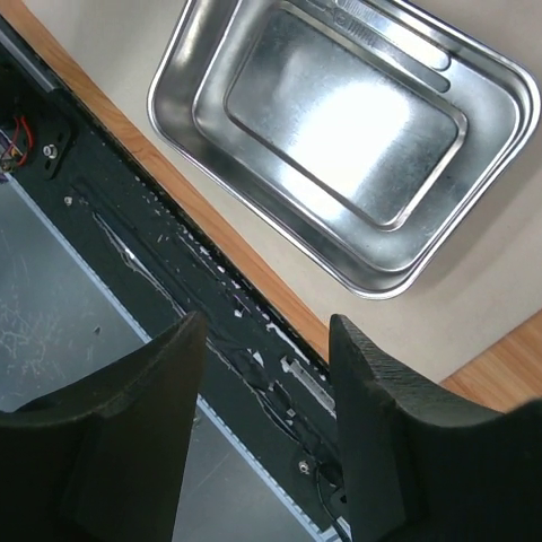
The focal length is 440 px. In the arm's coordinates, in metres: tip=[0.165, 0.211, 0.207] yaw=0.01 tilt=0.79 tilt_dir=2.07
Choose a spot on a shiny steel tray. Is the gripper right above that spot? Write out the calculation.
Shiny steel tray: at (359, 121)
Going straight down, the gripper lands at: (387, 251)
Error right in the picture ~ -0.023 m
Error up in the picture ~ 0.091 m
Picture right, in the arm's axes = (cos(yaw), sin(yaw)) = (cos(0.01), sin(0.01)) = (1.000, 0.010)
Picture up, in the arm's axes = (-sin(yaw), cos(yaw)) = (-0.010, 1.000)
Move = error right * picture right + error up * picture up = -0.023 * (1.000, 0.010) + 0.091 * (-0.010, 1.000) = (-0.024, 0.091) m
Goal = tip + move = (0.165, 0.211) + (-0.024, 0.091) = (0.141, 0.302) m
Length of the move = sqrt((-0.024)**2 + 0.091**2) = 0.094 m
Lined up (within 0.02 m)? 0.094 >= 0.02, so no
